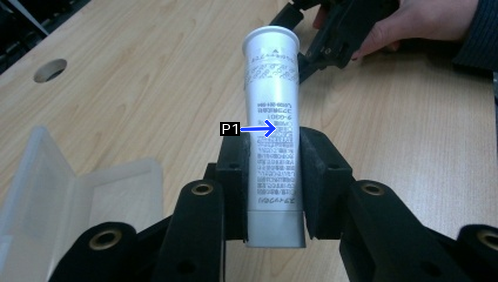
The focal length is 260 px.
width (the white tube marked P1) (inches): 0.8
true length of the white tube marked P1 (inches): 3.7
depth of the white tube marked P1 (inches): 3.9
